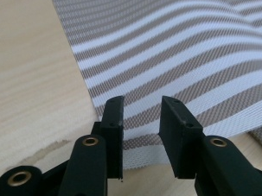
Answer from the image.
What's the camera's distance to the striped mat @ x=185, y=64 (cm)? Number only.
17.2
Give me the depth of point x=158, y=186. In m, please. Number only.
0.131
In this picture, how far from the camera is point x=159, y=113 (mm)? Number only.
154
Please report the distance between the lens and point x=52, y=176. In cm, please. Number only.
6.3
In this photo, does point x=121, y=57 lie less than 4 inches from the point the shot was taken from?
No
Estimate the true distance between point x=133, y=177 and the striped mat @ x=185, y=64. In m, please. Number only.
0.107
